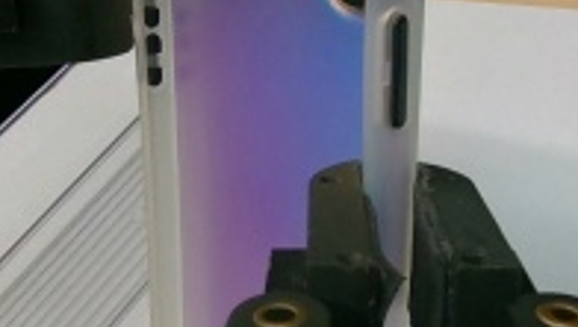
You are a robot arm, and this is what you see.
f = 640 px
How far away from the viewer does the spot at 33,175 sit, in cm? 44.5 cm
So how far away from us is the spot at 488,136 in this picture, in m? 0.302 m
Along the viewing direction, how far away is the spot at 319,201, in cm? 8.7 cm
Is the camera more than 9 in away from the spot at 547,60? Yes
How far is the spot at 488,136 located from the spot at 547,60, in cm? 5.6 cm
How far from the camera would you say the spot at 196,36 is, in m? 0.120 m
